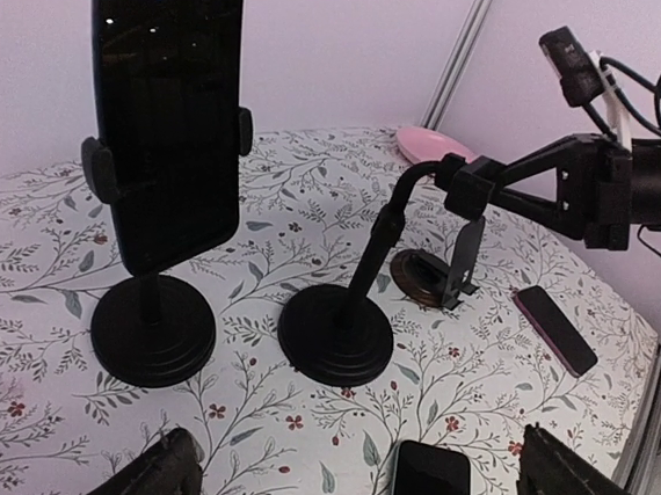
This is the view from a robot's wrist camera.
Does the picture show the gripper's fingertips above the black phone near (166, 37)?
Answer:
no
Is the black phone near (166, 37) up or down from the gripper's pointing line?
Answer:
up
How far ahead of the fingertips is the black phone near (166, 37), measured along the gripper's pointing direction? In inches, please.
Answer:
about 3.8 inches
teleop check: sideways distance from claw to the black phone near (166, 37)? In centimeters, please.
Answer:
7.9 centimeters to the left
